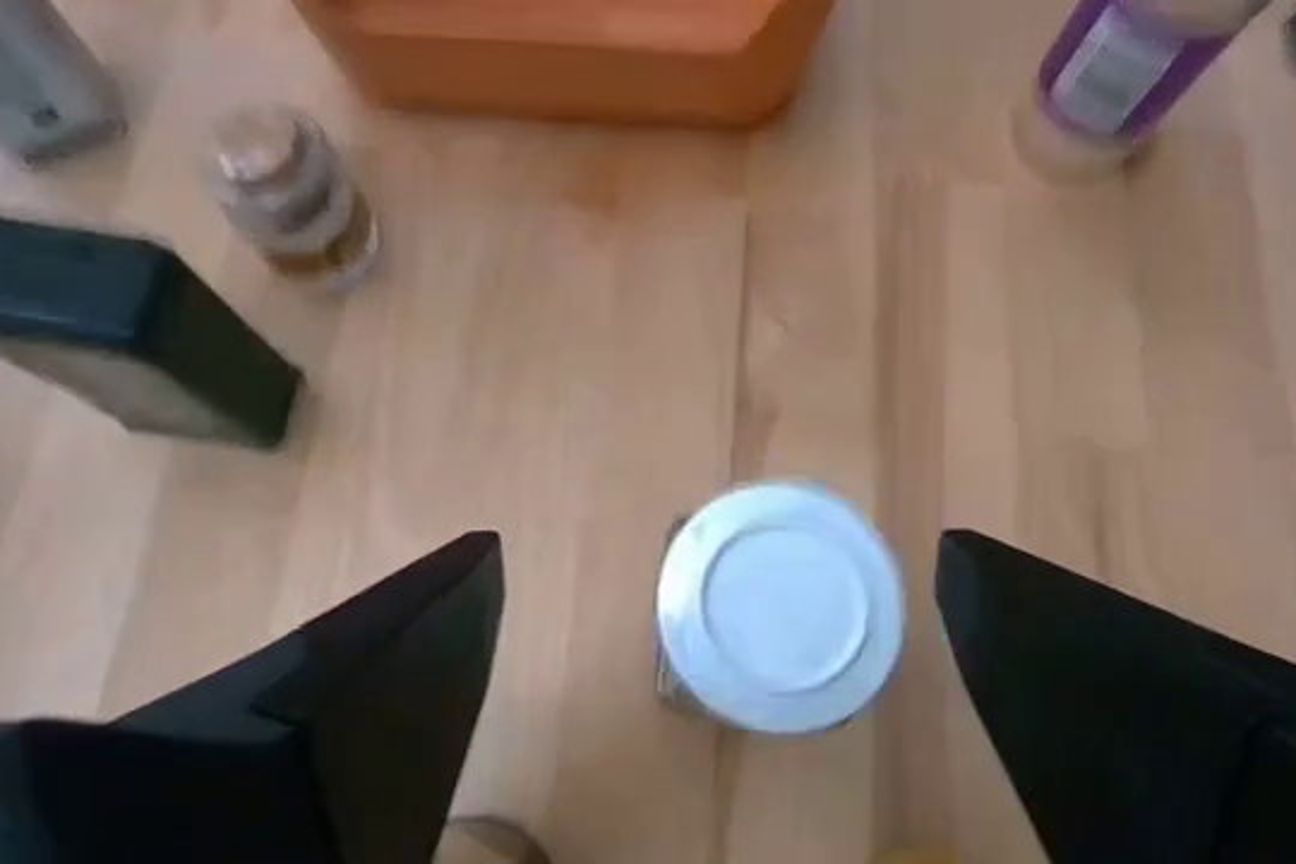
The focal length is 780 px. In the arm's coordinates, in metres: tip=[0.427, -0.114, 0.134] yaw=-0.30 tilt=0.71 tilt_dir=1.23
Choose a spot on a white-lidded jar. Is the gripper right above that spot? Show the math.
White-lidded jar: pixel (781, 596)
Spot straight below the gripper: (691, 609)
Gap right in the image ≈ 0.016 m
Gap up in the image ≈ 0.002 m
Image right, in the arm's axes = (cos(yaw), sin(yaw)) = (cos(-0.30), sin(-0.30)) = (0.955, -0.296)
Image up, in the arm's axes = (-sin(yaw), cos(yaw)) = (0.296, 0.955)
Move = gap right × image right + gap up × image up = 0.016 × (0.955, -0.296) + 0.002 × (0.296, 0.955) = (0.016, -0.003) m
New position = tip + move = (0.427, -0.114) + (0.016, -0.003) = (0.443, -0.117) m
Distance to move = √(0.016² + (-0.003)²) = 0.016 m
Lined up (within 0.02 m)? 0.016 < 0.02, so yes
